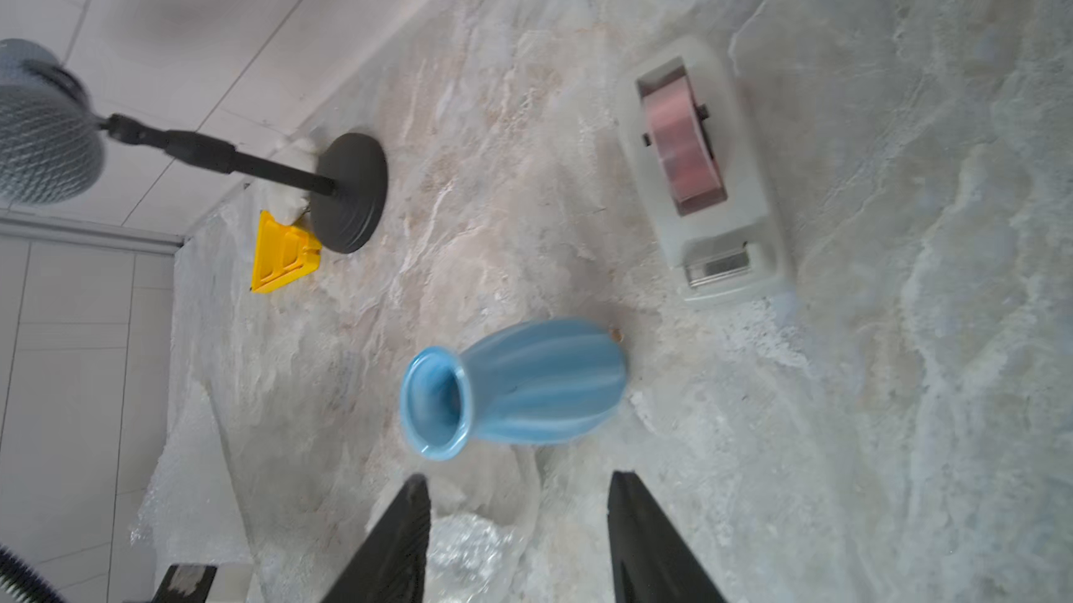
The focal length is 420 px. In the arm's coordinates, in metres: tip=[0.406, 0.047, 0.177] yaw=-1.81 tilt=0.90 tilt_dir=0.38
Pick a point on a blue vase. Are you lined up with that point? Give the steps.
Blue vase: pixel (523, 380)
Going straight down, the gripper lands at: (700, 412)
Error right in the image ~ -0.046 m
Error up in the image ~ 0.017 m
Image right, in the arm's axes = (cos(yaw), sin(yaw)) = (cos(-1.81), sin(-1.81)) = (-0.237, -0.972)
Image up, in the arm's axes = (-sin(yaw), cos(yaw)) = (0.972, -0.237)
Move = error right * image right + error up * image up = -0.046 * (-0.237, -0.972) + 0.017 * (0.972, -0.237) = (0.027, 0.041) m
Goal = tip + move = (0.406, 0.047) + (0.027, 0.041) = (0.433, 0.088) m
Distance to move = sqrt(0.027**2 + 0.041**2) = 0.049 m
Lined up (within 0.02 m)? 0.049 >= 0.02, so no
